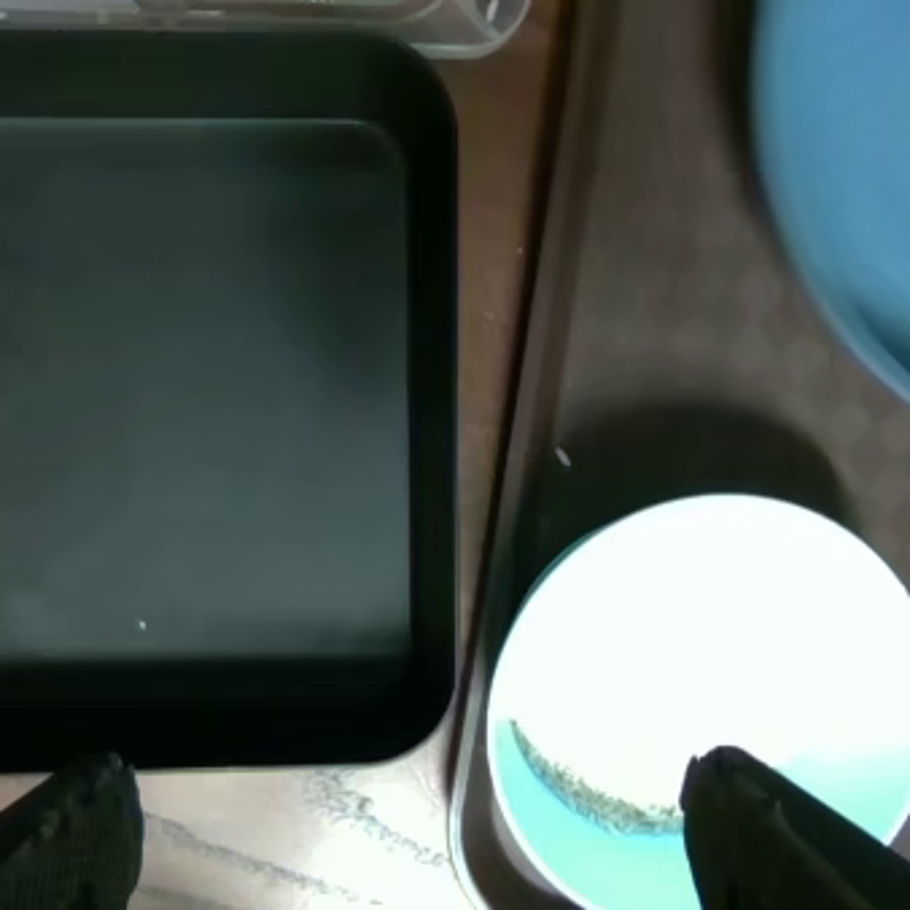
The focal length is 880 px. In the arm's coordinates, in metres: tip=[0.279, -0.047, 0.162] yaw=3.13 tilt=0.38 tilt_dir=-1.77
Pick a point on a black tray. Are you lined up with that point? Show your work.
Black tray: pixel (1, 335)
Spot straight below the gripper: (358, 552)
Offset right in the image ≈ -0.104 m
Offset up in the image ≈ 0.063 m
Image right, in the arm's axes = (cos(yaw), sin(yaw)) = (cos(3.13), sin(3.13)) = (-1.000, 0.012)
Image up, in the arm's axes = (-sin(yaw), cos(yaw)) = (-0.012, -1.000)
Move = offset right · image right + offset up · image up = -0.104 · (-1.000, 0.012) + 0.063 · (-0.012, -1.000) = (0.103, -0.064) m
New position = tip + move = (0.279, -0.047) + (0.103, -0.064) = (0.382, -0.111) m
Distance to move = √(0.103² + (-0.064)²) = 0.121 m
Lined up (within 0.02 m)? 0.121 ≥ 0.02, so no
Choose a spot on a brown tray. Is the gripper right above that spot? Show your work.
Brown tray: pixel (695, 389)
Spot straight below the gripper: (358, 552)
Offset right in the image ≈ 0.102 m
Offset up in the image ≈ 0.050 m
Image right, in the arm's axes = (cos(yaw), sin(yaw)) = (cos(3.13), sin(3.13)) = (-1.000, 0.012)
Image up, in the arm's axes = (-sin(yaw), cos(yaw)) = (-0.012, -1.000)
Move = offset right · image right + offset up · image up = 0.102 · (-1.000, 0.012) + 0.050 · (-0.012, -1.000) = (-0.103, -0.049) m
New position = tip + move = (0.279, -0.047) + (-0.103, -0.049) = (0.176, -0.096) m
Distance to move = √((-0.103)² + (-0.049)²) = 0.114 m
Lined up (within 0.02 m)? 0.114 ≥ 0.02, so no
